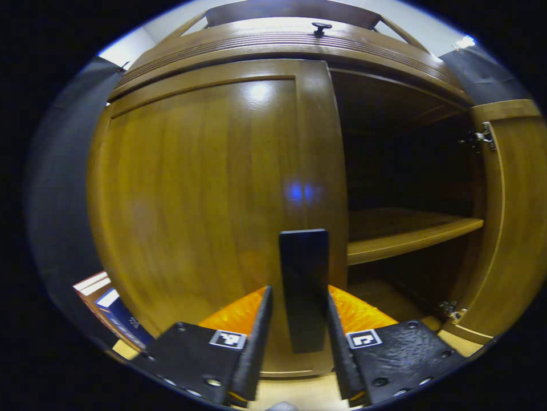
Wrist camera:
the shelf at pixel <411, 234> observed depth (m) = 0.154
the point at <323, 89> observed depth (m) = 0.117
the point at <186, 208> observed depth (m) = 0.127
the point at <423, 140> observed depth (m) = 0.253
the point at <225, 99> observed depth (m) = 0.119
the point at <208, 234> observed depth (m) = 0.129
distance camera to the point at <160, 298> (m) = 0.136
the point at <423, 140>–the shelf at pixel <411, 234> distance (m) = 0.260
